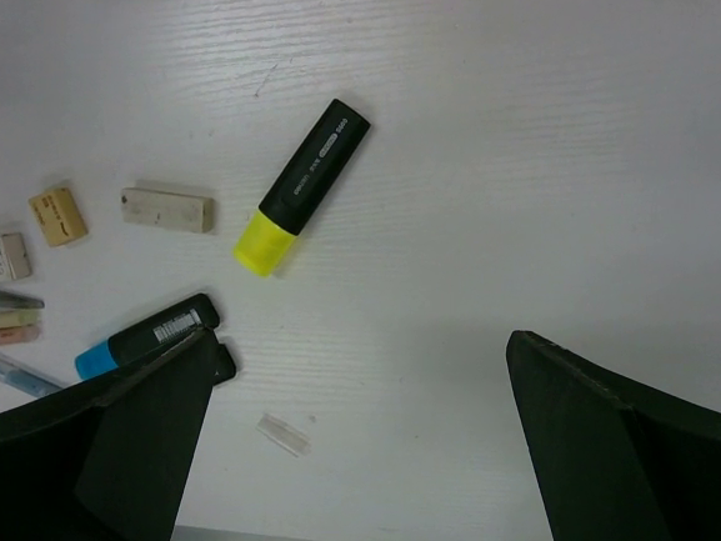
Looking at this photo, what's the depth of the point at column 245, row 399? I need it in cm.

roughly 31.5 cm

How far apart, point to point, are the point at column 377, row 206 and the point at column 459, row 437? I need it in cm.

roughly 14.4 cm

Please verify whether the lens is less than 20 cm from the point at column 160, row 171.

no

